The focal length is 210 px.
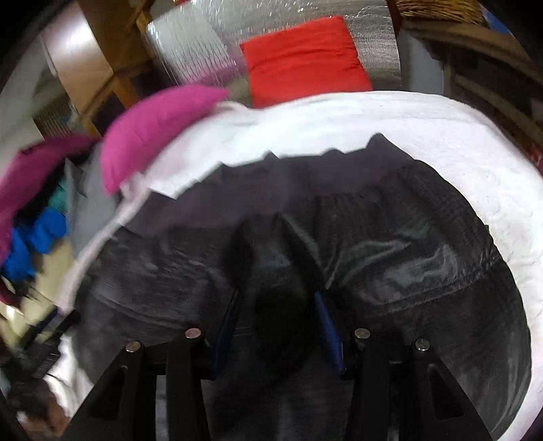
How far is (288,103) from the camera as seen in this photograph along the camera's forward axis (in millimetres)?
471

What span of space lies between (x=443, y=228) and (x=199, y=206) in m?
0.244

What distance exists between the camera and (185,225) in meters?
0.204

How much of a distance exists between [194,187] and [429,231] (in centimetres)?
28.4

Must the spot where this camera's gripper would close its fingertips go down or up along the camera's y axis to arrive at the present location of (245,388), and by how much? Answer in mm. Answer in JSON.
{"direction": "down", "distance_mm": 44}

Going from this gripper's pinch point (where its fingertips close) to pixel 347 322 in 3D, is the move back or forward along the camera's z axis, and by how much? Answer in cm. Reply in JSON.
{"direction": "back", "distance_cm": 4.4}

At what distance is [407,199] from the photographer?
12.7 centimetres

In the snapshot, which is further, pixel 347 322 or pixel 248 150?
pixel 248 150

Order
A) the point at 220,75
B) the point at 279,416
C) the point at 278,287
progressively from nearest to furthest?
the point at 279,416, the point at 278,287, the point at 220,75

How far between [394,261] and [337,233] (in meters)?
0.041

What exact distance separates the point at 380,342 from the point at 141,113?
0.603 meters

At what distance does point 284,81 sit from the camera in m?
0.515

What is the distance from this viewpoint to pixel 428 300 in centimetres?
8.6

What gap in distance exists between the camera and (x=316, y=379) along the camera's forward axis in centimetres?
8.5

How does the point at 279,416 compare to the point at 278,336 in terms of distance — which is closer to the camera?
the point at 279,416

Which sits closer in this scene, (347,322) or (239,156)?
(347,322)

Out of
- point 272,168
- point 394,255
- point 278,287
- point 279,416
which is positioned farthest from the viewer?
point 272,168

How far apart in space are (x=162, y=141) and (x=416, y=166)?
0.544m

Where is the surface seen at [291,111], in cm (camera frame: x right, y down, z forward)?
(3.8, -30.6, 43.6)

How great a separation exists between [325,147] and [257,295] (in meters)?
0.254

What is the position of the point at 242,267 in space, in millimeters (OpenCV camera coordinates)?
(-23, 20, 143)

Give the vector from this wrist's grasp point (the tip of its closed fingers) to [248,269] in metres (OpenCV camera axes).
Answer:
(-0.019, -0.015, 0.011)

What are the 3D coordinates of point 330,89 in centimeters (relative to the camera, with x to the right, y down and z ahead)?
(16.3, -44.0, 48.6)

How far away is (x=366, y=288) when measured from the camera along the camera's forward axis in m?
0.104

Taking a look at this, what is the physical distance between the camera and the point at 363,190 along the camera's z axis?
159 millimetres

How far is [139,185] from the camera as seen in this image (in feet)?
1.670

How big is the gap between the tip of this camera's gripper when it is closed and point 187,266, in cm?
7.9
